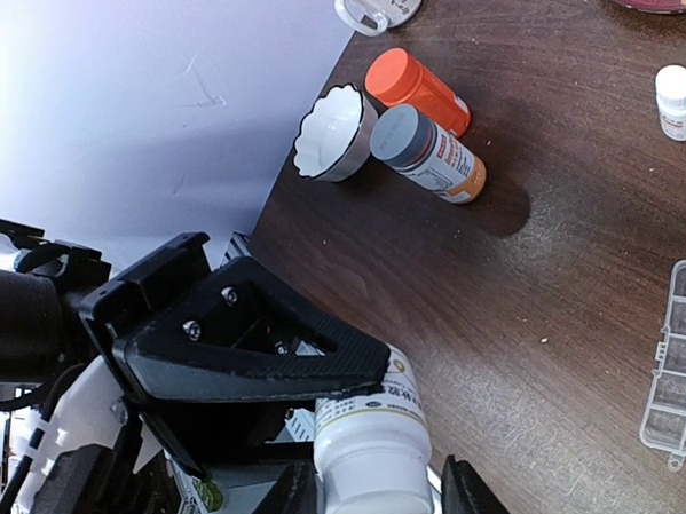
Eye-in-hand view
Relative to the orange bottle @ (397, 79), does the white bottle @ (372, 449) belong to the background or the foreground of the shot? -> the foreground
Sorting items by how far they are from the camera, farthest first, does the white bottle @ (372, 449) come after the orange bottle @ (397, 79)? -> yes
